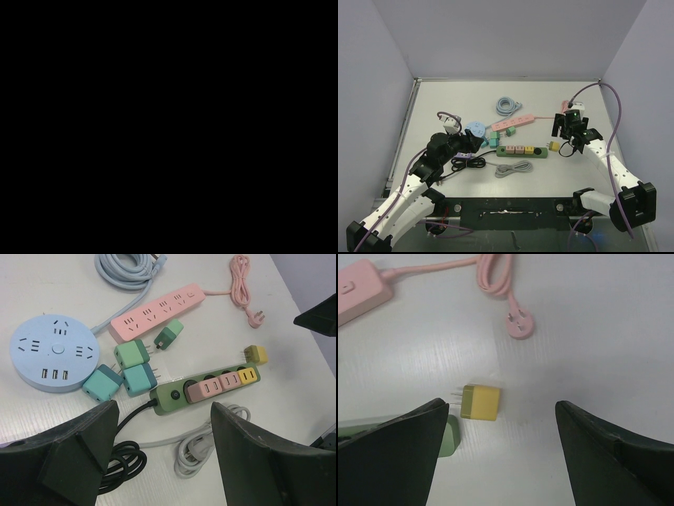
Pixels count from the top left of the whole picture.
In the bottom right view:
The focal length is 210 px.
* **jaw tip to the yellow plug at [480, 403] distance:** 0.104 m.
